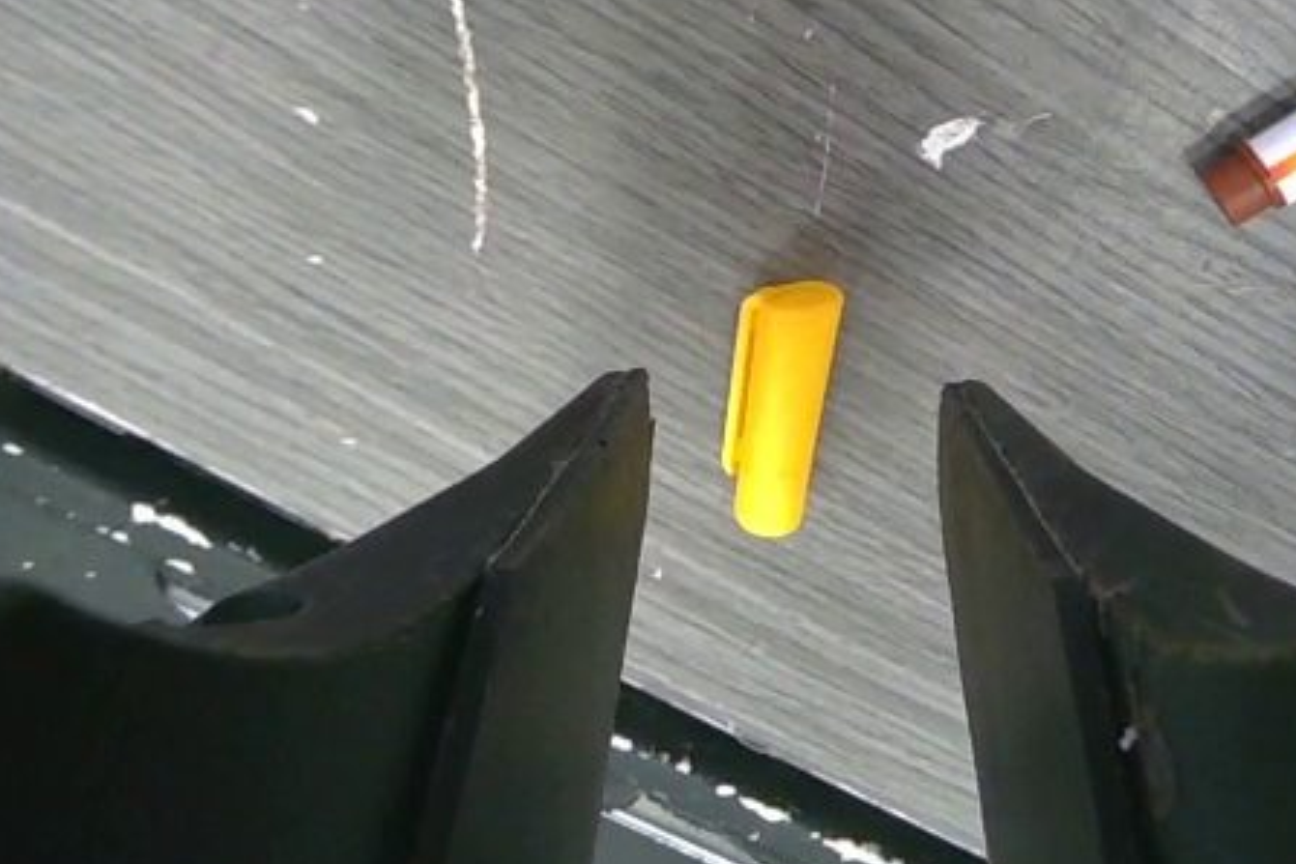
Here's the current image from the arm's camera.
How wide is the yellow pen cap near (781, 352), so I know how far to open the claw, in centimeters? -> 1.5 centimeters
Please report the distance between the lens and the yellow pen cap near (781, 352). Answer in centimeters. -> 16.7 centimeters
